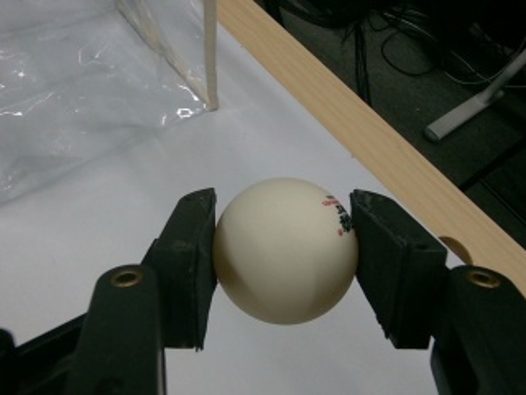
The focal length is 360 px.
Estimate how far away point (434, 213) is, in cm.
39.1
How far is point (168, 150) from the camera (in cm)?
35.2
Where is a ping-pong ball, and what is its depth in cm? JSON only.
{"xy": [285, 239], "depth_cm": 8.7}
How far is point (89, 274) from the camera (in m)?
0.28
